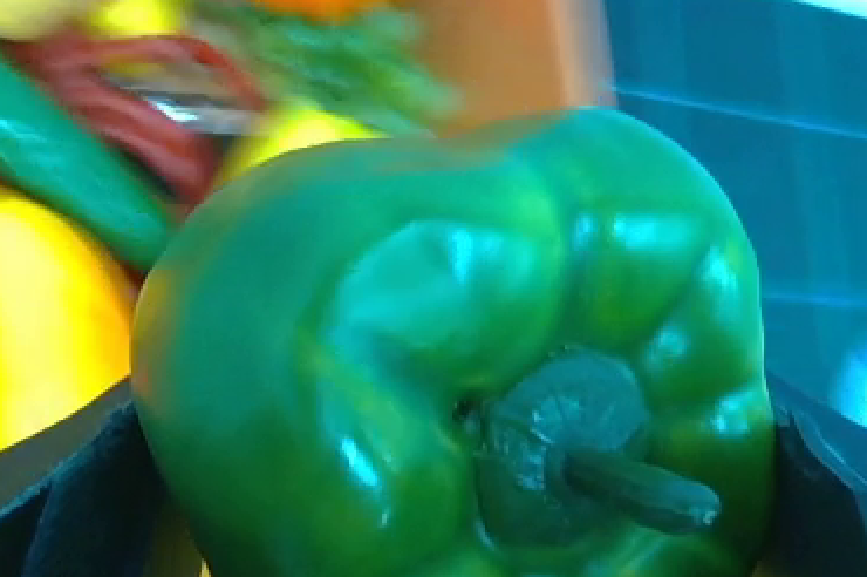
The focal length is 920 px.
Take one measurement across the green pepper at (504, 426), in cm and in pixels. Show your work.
Real span ≈ 6.6 cm
Endpoints: (207, 562), (757, 312)
Span in the image = √((757 − 207)² + (562 − 312)²) = 604 px
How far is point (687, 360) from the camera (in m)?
0.10
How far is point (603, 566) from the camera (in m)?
0.10
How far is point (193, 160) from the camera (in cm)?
32.0
